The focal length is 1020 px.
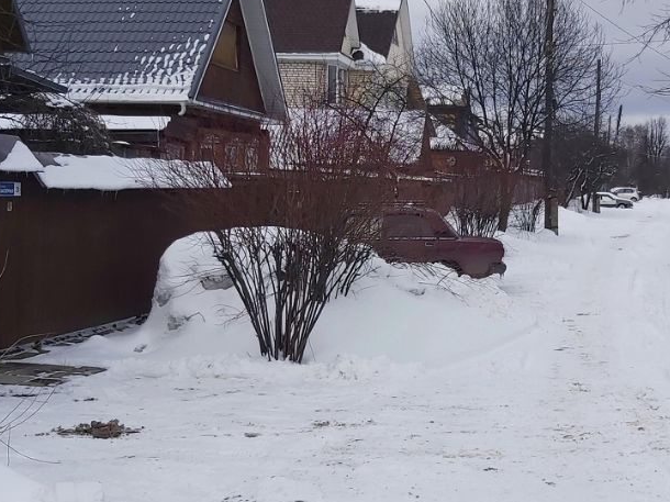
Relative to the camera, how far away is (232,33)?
24.0 m

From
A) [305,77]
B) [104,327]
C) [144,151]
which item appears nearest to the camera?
[104,327]

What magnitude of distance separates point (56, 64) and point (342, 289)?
12169 mm

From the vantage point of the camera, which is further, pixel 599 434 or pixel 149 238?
pixel 149 238

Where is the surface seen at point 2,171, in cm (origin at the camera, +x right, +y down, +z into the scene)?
(-359, -85, 1130)

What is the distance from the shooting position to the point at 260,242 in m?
10.6

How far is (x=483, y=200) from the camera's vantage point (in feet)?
80.2

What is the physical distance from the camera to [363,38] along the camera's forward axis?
153 feet

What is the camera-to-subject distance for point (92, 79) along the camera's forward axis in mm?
20659

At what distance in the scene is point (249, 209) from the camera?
35.4ft

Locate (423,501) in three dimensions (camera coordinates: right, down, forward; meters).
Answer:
(0.53, 1.51, 6.07)

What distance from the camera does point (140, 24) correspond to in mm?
22039

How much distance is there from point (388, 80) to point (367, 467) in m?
27.2

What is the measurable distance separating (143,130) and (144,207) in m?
5.71

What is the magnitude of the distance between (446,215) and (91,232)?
38.6 feet

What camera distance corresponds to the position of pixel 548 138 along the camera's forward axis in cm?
3131

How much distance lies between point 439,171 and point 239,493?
712 inches

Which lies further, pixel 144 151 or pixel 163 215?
pixel 144 151

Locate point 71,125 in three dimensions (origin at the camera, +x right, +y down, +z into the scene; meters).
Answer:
(-4.27, -2.04, 16.94)

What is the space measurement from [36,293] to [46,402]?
3.41 meters

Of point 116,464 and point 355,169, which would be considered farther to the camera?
point 355,169

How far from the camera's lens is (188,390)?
32.3ft

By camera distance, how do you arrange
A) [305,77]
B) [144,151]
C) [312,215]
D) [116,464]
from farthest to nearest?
[305,77], [144,151], [312,215], [116,464]
